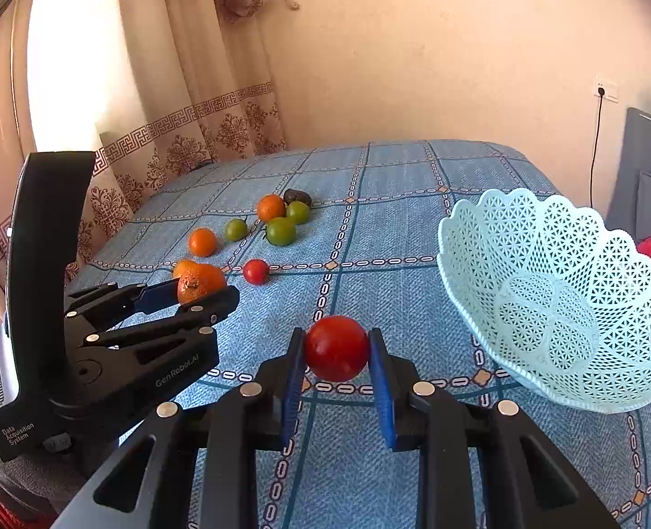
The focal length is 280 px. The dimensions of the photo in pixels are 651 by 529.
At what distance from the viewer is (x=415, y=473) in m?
0.124

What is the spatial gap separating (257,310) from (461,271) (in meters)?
0.180

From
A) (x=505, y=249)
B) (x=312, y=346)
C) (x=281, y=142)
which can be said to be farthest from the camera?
(x=281, y=142)

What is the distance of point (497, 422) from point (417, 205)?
1.001ft

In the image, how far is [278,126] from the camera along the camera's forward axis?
1142 mm

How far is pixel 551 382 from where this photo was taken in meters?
0.124

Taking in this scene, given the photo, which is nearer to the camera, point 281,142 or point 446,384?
point 446,384

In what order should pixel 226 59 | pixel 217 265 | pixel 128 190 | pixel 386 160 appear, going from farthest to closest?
pixel 226 59 → pixel 128 190 → pixel 386 160 → pixel 217 265

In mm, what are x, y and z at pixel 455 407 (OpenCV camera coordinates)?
(36, 40, 64)

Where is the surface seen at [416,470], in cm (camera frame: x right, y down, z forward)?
(5.3, 12.2, 12.5)

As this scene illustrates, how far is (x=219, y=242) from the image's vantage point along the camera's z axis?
361 mm

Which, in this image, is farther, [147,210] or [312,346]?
[147,210]

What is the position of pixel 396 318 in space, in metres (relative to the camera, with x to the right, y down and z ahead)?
(0.057, 0.043, 0.216)

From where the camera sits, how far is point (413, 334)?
0.198 meters

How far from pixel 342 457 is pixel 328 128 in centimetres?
124.3

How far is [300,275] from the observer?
280 mm

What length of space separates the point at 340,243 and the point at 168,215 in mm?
358

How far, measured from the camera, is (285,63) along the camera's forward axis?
3.219ft

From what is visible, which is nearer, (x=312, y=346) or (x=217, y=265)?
(x=312, y=346)

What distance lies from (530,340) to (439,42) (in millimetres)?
1151

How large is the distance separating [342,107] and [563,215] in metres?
1.090

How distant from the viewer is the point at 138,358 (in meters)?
0.089

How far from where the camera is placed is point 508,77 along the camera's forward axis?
759 mm
